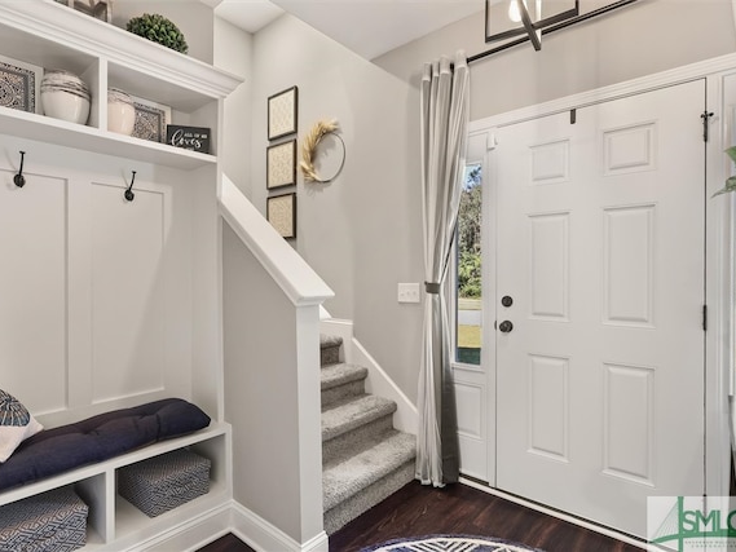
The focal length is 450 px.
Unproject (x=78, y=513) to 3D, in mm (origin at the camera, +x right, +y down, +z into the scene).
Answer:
(-1112, 913, 1738)

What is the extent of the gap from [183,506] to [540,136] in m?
2.48

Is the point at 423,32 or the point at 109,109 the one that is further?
the point at 423,32

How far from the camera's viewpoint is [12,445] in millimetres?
1590

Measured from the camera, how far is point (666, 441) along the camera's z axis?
2.03 metres

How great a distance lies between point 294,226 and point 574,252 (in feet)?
6.69

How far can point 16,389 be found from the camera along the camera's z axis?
1.81 meters

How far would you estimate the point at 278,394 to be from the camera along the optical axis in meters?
1.95

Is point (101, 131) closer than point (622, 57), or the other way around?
point (101, 131)

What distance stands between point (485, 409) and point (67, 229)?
2.26m

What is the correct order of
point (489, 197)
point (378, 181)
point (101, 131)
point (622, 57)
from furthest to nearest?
point (378, 181) → point (489, 197) → point (622, 57) → point (101, 131)

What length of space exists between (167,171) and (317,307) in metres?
1.07

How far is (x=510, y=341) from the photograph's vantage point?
2472 mm

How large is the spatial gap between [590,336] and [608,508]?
2.68 feet

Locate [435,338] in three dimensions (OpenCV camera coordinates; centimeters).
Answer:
(38, 35, 257)

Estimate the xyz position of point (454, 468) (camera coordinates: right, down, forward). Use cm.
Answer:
(49, 109, 257)

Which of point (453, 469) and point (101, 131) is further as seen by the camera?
point (453, 469)

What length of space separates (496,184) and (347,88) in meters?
1.34

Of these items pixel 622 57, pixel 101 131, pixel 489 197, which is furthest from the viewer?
pixel 489 197

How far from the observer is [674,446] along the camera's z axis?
2.02m

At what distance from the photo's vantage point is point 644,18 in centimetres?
207

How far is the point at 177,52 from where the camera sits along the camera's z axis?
1.98m

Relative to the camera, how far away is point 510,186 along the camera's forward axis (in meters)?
2.46
